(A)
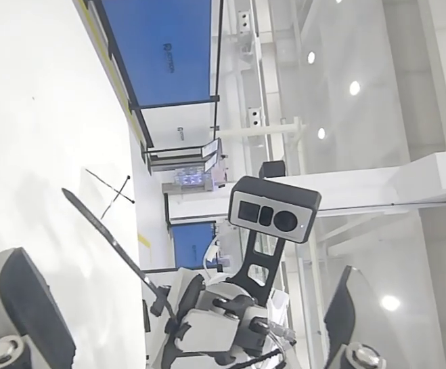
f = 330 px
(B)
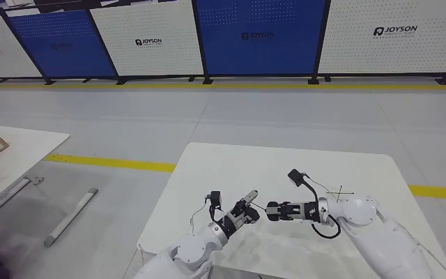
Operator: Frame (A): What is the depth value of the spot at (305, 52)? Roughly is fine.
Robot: 19 feet from the camera.
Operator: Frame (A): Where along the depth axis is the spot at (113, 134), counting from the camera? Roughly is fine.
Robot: Maybe 2 feet.
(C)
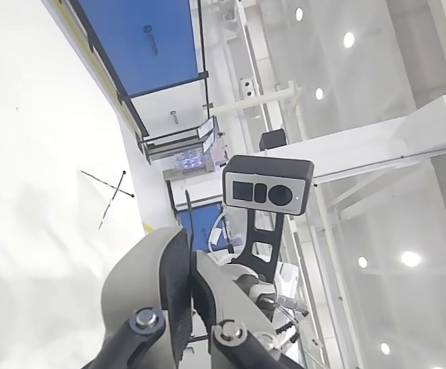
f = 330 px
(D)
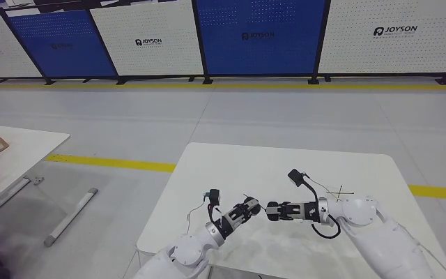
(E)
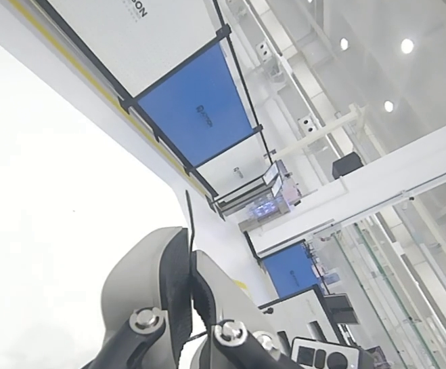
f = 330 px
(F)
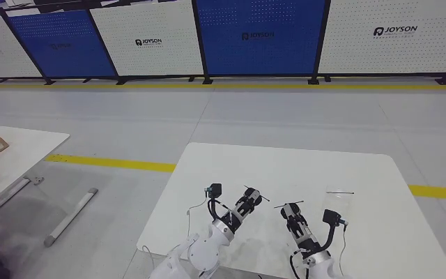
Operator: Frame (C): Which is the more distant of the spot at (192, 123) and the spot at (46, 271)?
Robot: I think the spot at (192, 123).
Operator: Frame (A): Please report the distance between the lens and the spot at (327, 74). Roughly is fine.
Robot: Somewhere near 18 feet.
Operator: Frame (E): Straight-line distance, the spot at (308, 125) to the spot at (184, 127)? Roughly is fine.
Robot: About 10 feet apart.
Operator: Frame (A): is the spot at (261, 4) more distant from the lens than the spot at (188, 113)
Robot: Yes
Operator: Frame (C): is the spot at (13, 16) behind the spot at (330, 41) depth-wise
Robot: No
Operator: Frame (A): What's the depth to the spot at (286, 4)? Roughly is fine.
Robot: It's 20 feet away.
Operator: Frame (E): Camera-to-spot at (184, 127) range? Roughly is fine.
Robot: 10 feet.
